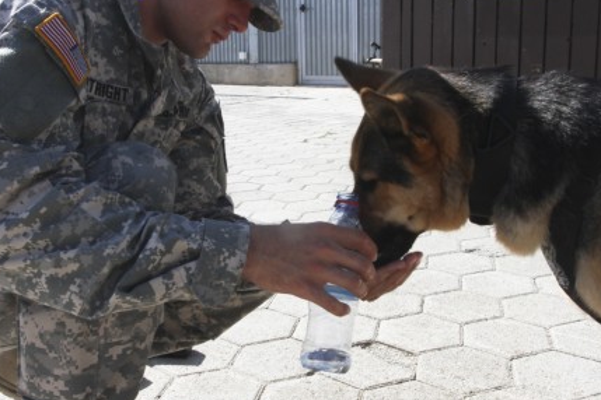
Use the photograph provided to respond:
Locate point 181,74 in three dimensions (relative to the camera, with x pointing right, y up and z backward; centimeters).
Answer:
(-44, 46, -252)

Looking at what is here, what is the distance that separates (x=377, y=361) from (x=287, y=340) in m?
0.47

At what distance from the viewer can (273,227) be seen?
179cm

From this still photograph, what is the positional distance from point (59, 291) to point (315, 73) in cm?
1406

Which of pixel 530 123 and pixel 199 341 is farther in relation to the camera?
pixel 199 341

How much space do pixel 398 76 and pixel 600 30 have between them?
5.10 metres

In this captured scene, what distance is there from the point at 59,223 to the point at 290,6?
1429 cm

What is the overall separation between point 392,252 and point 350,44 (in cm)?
1243

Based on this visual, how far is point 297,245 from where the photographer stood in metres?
1.72

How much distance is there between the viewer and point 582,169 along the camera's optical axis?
79.3 inches

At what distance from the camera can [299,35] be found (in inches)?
603

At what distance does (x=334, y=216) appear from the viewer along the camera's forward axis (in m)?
2.64

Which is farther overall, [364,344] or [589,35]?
[589,35]

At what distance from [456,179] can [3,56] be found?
1394 millimetres

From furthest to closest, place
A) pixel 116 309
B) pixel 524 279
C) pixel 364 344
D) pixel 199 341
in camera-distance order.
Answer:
pixel 524 279, pixel 364 344, pixel 199 341, pixel 116 309

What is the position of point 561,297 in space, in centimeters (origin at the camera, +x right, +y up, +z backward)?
(141, -53, -364)

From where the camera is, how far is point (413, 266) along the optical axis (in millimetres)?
2110

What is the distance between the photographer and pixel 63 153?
5.72 feet

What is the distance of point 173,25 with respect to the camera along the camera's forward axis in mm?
2242

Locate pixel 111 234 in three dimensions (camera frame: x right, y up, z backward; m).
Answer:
(-0.47, -0.09, -1.71)

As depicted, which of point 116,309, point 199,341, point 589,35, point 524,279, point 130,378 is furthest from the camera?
point 589,35

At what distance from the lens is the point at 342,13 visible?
1437 centimetres

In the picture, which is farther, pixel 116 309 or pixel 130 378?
pixel 130 378
